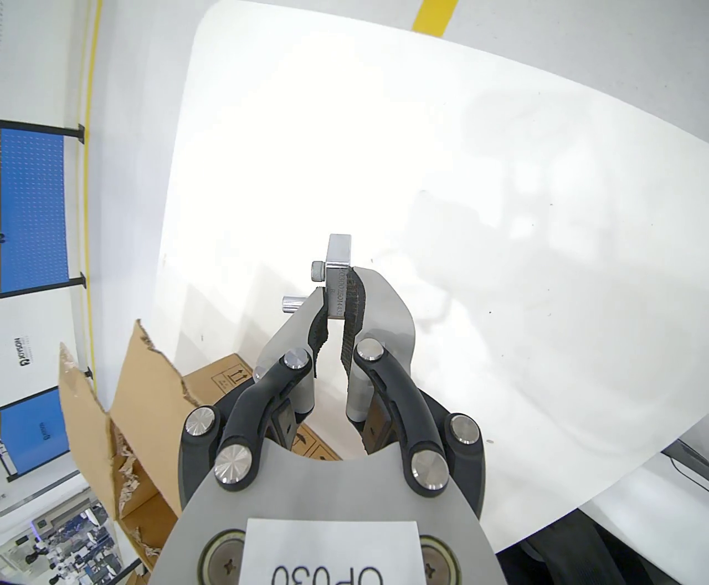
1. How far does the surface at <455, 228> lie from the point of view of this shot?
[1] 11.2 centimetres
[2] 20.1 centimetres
2
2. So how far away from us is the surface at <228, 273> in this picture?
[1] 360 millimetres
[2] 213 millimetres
1
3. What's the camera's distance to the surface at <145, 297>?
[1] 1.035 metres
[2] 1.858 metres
2
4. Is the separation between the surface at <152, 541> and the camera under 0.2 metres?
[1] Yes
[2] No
2
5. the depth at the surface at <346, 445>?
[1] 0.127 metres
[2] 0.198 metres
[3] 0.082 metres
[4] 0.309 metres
4
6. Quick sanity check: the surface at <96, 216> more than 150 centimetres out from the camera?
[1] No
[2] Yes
2
